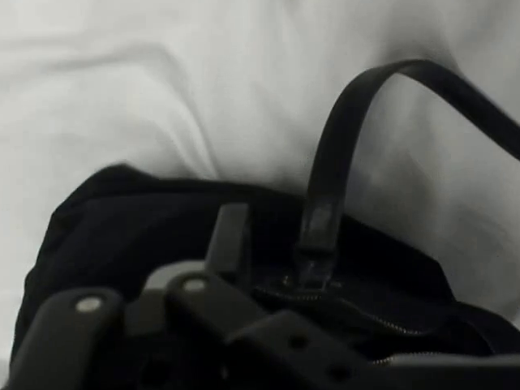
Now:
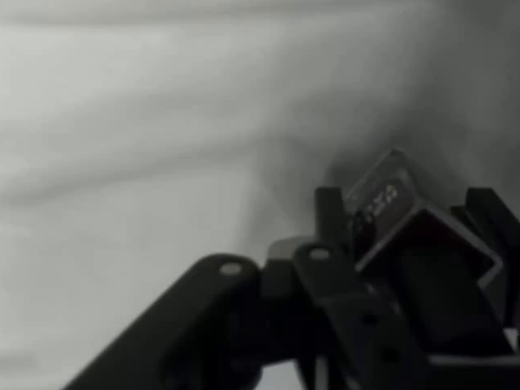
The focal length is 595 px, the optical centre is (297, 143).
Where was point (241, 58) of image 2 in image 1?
out of view
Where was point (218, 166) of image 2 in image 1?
out of view
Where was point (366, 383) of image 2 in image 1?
on the gripper
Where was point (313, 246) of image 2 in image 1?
on the gripper
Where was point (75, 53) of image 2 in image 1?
out of view
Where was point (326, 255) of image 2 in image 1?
on the gripper
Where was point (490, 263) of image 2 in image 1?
on the gripper
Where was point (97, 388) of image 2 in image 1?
on the gripper
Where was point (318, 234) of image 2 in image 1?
on the gripper
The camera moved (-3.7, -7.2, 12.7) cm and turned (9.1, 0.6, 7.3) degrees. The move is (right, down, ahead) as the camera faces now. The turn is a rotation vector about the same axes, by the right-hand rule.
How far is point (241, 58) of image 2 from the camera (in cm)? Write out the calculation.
Match in image 1: out of view, so can't triangulate
Depth ≈ 18.6 cm
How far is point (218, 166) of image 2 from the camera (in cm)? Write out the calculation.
Match in image 1: out of view, so can't triangulate
Depth ≈ 19.6 cm
